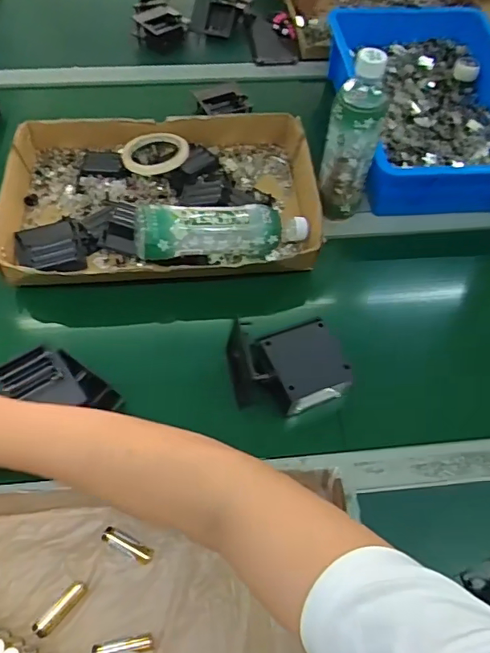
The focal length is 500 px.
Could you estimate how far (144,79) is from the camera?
895mm

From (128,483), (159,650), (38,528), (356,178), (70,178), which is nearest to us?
(128,483)

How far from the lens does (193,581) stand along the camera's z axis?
0.456 meters

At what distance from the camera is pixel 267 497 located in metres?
0.341

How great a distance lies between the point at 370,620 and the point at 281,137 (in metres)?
0.705

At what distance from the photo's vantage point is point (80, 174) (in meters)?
0.727

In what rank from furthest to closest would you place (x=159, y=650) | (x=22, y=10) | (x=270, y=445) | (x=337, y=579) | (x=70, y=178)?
(x=22, y=10) → (x=70, y=178) → (x=270, y=445) → (x=159, y=650) → (x=337, y=579)

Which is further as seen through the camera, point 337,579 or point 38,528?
point 38,528

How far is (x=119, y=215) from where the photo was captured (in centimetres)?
64.7

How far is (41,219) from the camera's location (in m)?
0.696

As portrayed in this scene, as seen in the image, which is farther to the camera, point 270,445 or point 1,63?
point 1,63

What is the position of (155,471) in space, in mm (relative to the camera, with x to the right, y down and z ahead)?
(-67, 108, 371)

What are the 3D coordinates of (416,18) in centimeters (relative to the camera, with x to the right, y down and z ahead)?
(30.2, -54.3, 87.8)

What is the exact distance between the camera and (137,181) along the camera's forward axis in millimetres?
722

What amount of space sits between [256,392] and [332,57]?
65.5cm

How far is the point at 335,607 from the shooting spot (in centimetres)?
26.4

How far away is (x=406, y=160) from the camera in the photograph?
2.395 feet

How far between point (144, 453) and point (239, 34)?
3.072 ft

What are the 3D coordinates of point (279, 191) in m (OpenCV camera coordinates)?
(0.051, -0.198, 0.734)

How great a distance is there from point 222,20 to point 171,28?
10.7 centimetres

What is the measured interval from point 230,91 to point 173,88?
10.3cm

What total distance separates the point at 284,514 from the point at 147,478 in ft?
0.357

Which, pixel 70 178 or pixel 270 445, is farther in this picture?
pixel 70 178
